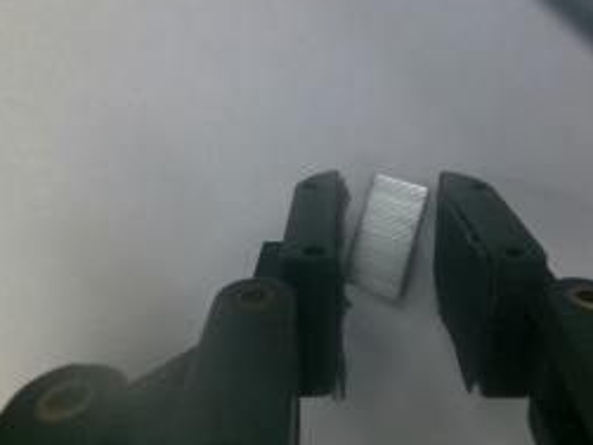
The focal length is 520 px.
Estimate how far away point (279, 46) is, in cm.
12.5
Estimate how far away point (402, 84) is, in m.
0.12
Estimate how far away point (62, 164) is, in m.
0.13
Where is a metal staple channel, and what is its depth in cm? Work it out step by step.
Pixel: (395, 202)
Edge pixels: (370, 290), (401, 181)
Apparent span = √((401 − 370)² + (290 − 181)²) = 113 px
Actual span ≈ 2.4 cm
Distance = focal length × actual span / apparent span = 520 × 2.4 / 113 = 11.0 cm
